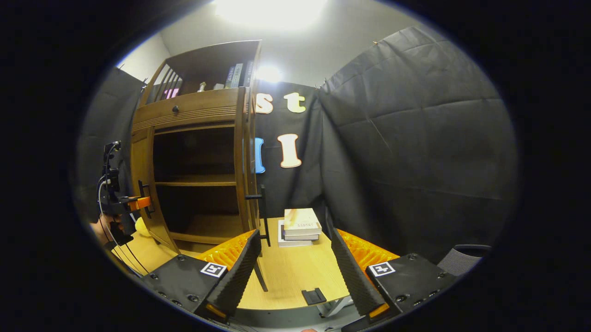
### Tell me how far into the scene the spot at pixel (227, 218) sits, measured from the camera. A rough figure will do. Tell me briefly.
Depth: 72 centimeters.

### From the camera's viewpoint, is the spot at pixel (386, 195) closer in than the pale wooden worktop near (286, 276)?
nope

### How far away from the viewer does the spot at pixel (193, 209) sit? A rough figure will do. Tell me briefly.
Looks like 74 centimeters.

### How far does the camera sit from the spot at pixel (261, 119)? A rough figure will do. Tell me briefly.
Somewhere near 121 centimeters.

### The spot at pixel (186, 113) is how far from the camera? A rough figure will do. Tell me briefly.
The spot at pixel (186, 113) sits about 39 centimeters away.

